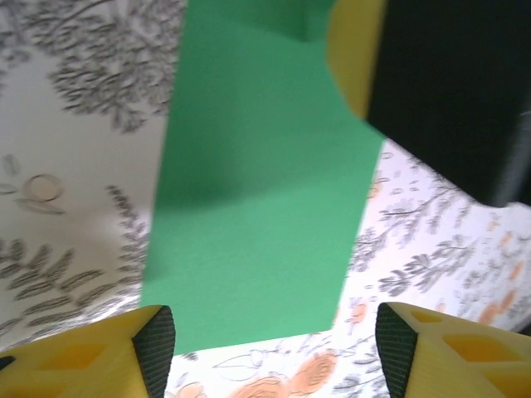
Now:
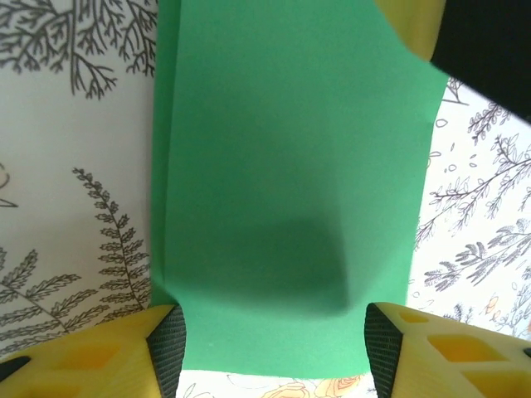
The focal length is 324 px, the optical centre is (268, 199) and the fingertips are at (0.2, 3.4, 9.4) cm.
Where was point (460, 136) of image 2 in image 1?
[402, 165]
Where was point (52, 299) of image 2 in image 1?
[80, 291]
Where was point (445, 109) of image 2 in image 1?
[389, 145]
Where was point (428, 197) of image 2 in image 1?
[377, 215]
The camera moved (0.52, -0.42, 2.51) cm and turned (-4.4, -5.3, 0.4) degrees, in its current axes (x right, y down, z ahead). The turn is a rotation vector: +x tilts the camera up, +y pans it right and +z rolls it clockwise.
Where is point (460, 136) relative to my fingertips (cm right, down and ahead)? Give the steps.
Same point in image 1: (402, 165)
Lens distortion: small
Without the rotation = (402, 165) rotated by (4.4, 5.3, -0.4) degrees = (440, 136)
Shift in x = 440 − 460 = -20 px
Pixels from centre = 440 − 268 = 172 px
Depth = (focal length × move right − pixels from centre × move ahead) / shift = (324 × 0.52 − 172 × 2.51) / (-20) = (168.48 − 431.72) / (-20) = -263.24 / (-20) = 13.2 cm
Right of the camera = (x − centre x) × depth / focal length = (460 − 268) × 13.2 / 324 = 7.8 cm
Down from the camera = (y − centre y) × depth / focal length = (136 − 199) × 13.2 / 324 = -2.6 cm
Offset = (right, down, depth) − fingertips = (7.8, -2.6, 13.2) − (0.2, 3.4, 9.4) = (7.6, -6.0, 3.8) cm
Between the fingers? no
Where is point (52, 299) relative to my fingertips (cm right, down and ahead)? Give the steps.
Same point in image 1: (80, 291)
Lens distortion: small
Without the rotation = (80, 291) rotated by (4.4, 5.3, -0.4) degrees = (122, 262)
Shift in x = 122 − 52 = 70 px
Pixels from centre = 122 − 268 = -146 px
Depth = (focal length × move right − pixels from centre × move ahead) / shift = (324 × 0.52 − (-146) × 2.51) / 70 = (168.48 − (-366.46)) / 70 = 534.94 / 70 = 7.6 cm
Right of the camera = (x − centre x) × depth / focal length = (52 − 268) × 7.6 / 324 = -5.1 cm
Down from the camera = (y − centre y) × depth / focal length = (299 − 199) × 7.6 / 324 = 2.3 cm
Offset = (right, down, depth) − fingertips = (-5.1, 2.3, 7.6) − (0.2, 3.4, 9.4) = (-5.3, -1.1, -1.8) cm
Between the fingers? no
